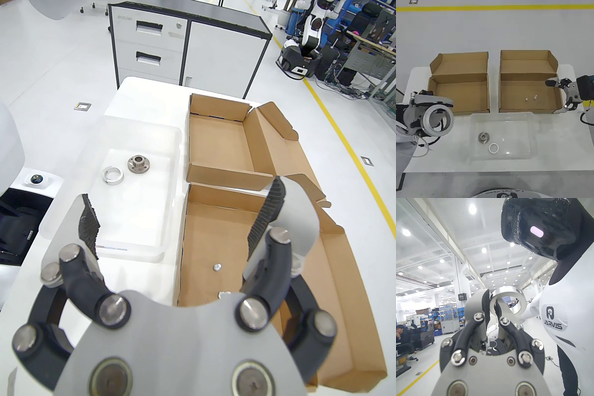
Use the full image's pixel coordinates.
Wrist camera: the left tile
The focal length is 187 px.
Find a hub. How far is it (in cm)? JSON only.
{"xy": [139, 163], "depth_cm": 46.2}
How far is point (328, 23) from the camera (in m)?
3.576
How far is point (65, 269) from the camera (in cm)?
7.5
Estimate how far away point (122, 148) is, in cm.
50.7
